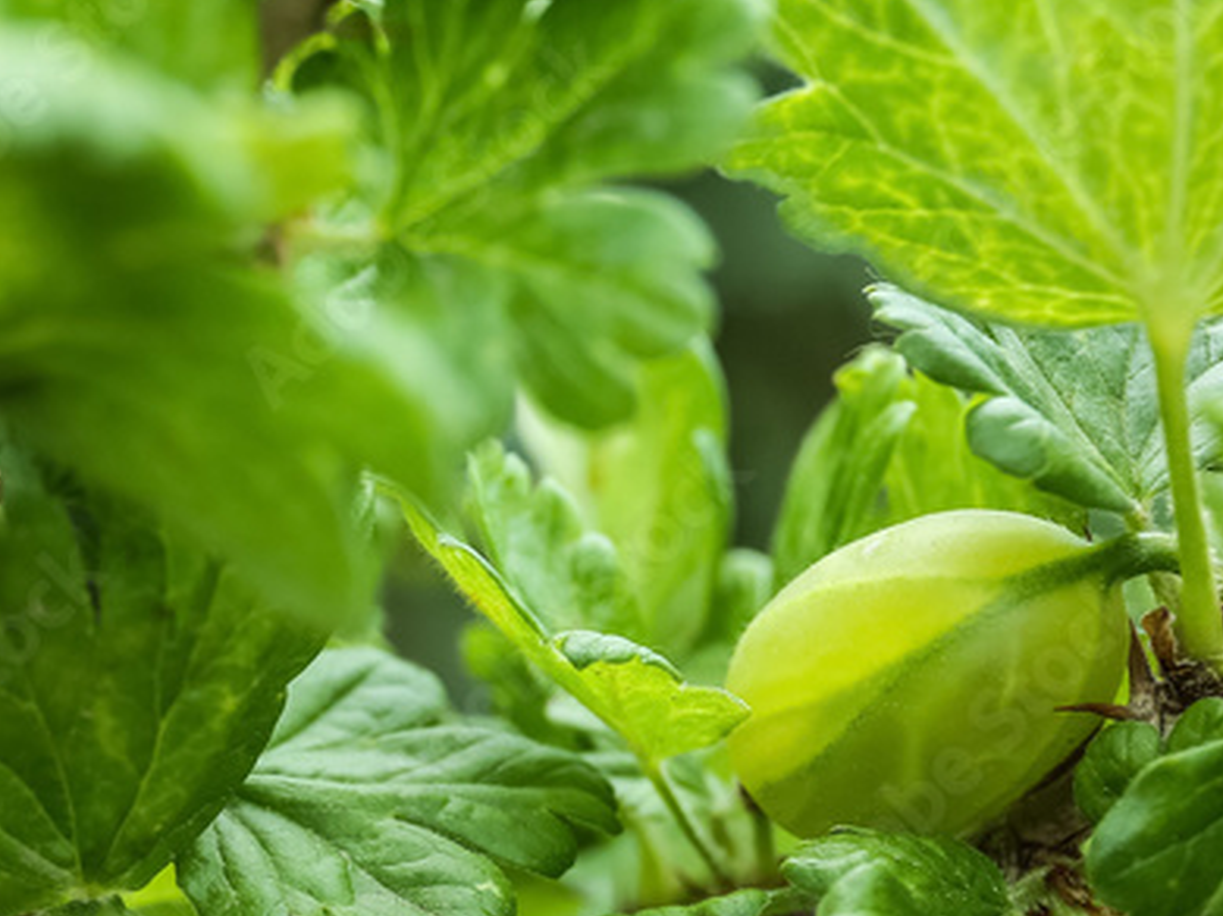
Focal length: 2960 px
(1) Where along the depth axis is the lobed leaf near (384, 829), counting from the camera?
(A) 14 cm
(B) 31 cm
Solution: A
